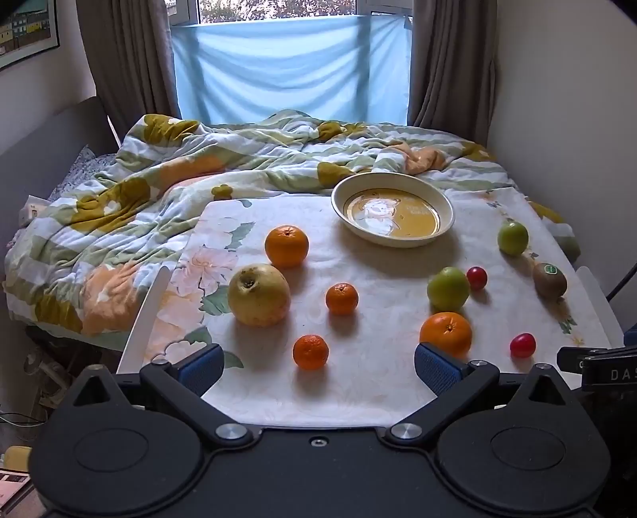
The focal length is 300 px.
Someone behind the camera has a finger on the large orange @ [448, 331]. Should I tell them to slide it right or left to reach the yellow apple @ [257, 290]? Left.
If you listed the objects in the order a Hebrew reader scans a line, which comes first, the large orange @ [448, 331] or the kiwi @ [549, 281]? The kiwi.
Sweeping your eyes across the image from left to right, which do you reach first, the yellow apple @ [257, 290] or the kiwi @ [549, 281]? The yellow apple.
